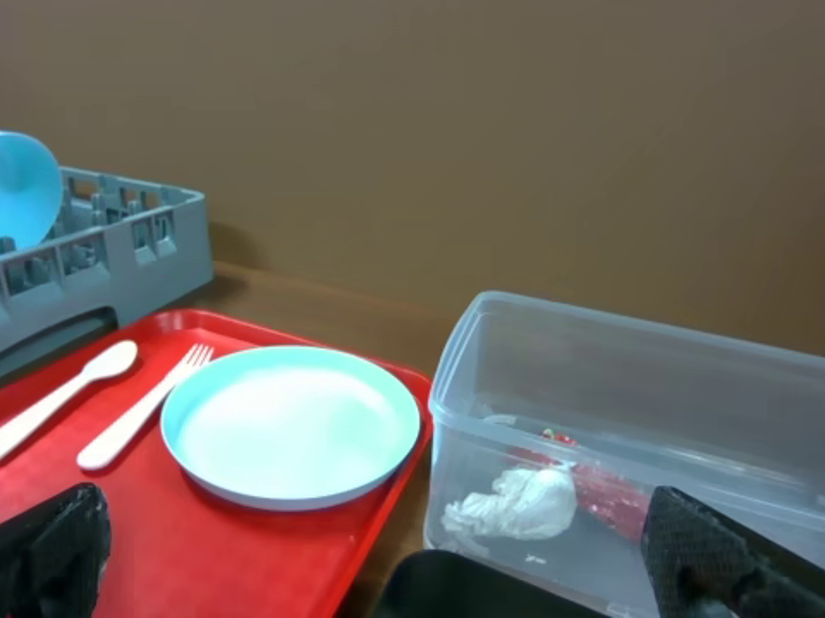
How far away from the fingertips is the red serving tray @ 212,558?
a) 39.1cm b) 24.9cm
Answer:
b
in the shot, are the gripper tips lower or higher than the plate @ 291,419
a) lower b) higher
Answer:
a
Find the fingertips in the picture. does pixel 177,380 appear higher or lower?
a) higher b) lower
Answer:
a
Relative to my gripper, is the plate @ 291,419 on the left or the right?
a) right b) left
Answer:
b
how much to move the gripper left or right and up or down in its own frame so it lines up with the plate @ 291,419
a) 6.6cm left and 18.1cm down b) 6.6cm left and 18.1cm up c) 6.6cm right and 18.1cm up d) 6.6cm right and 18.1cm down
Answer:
a
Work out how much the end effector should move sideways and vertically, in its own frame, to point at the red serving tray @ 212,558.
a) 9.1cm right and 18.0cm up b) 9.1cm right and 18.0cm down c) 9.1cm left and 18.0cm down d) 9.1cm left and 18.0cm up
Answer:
c
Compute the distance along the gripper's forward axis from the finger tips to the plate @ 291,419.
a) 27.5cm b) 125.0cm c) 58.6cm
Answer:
a
